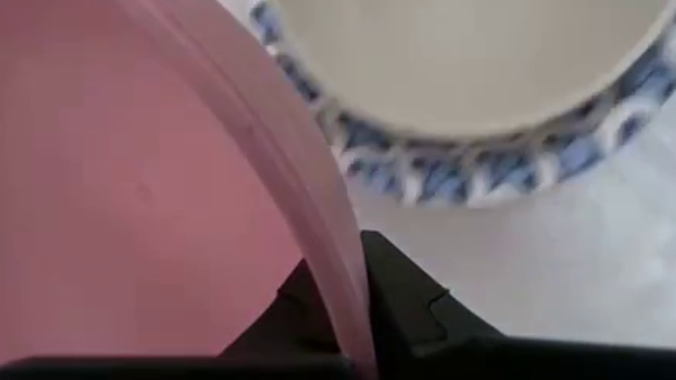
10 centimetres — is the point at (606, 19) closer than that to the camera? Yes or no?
No
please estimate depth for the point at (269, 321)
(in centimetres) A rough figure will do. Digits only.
7
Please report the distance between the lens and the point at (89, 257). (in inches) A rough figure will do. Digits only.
5
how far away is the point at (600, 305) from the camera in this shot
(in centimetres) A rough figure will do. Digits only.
25
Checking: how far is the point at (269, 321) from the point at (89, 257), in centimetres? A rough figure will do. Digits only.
9
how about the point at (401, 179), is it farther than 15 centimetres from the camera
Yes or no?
Yes
